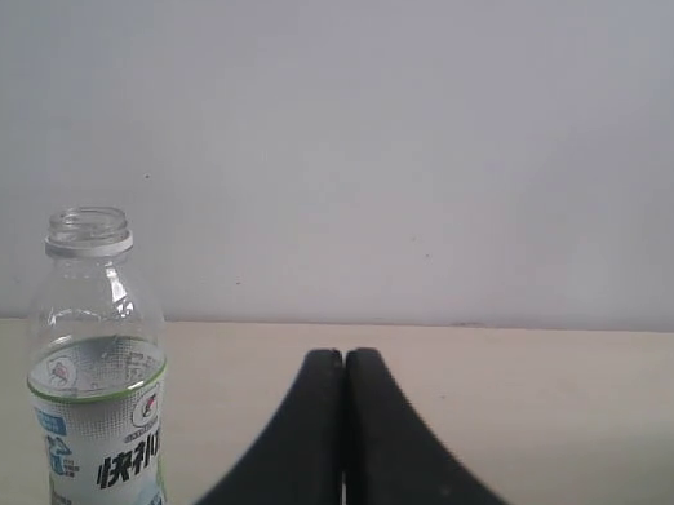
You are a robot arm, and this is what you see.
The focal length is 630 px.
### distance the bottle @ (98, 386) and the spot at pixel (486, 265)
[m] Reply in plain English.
Straight-line distance, the bottle @ (98, 386) to the spot at pixel (486, 265): 0.496 m.

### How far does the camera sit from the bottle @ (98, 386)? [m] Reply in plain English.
The estimated depth of the bottle @ (98, 386) from the camera is 0.309 m.

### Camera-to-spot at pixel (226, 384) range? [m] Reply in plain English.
From the lens, the spot at pixel (226, 384) is about 0.591 m away.

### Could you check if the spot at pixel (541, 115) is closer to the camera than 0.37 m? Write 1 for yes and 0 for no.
0

